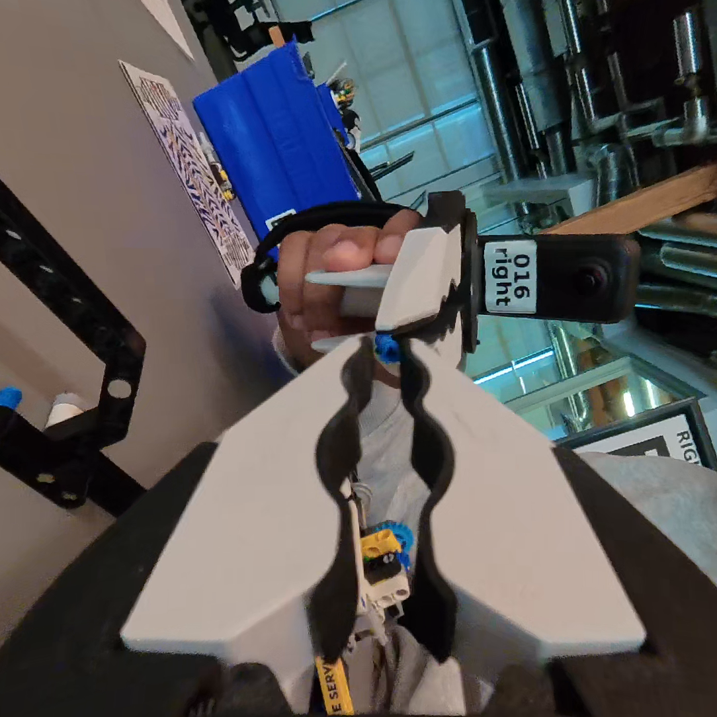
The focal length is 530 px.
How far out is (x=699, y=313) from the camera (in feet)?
11.081

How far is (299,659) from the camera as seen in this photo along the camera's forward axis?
0.222 feet

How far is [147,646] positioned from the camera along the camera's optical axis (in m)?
0.063

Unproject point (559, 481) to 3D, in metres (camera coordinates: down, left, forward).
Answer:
(0.021, -0.034, 0.084)

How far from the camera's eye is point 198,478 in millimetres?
89

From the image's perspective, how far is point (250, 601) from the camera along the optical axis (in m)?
0.067

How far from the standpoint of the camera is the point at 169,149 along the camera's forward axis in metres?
0.365

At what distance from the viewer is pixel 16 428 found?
0.412ft

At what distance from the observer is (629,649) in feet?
0.193

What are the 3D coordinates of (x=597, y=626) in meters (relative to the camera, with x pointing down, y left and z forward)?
(0.034, -0.030, 0.062)

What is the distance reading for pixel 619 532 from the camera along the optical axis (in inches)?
2.91
